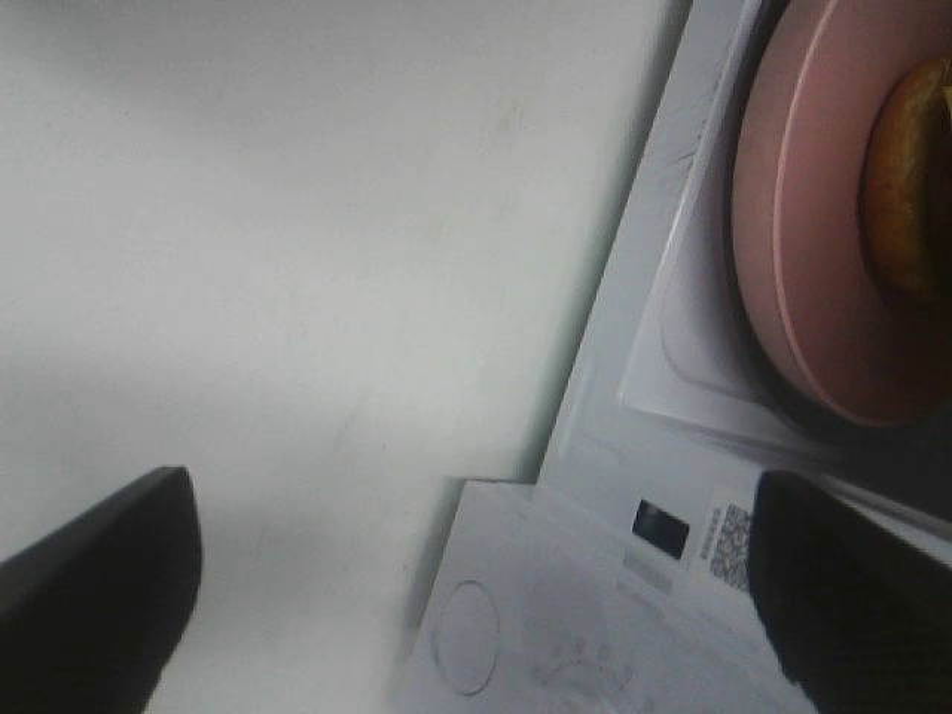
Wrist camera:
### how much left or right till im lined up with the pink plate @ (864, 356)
Right 16.7 centimeters.

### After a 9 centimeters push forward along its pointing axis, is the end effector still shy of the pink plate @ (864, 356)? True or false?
True.

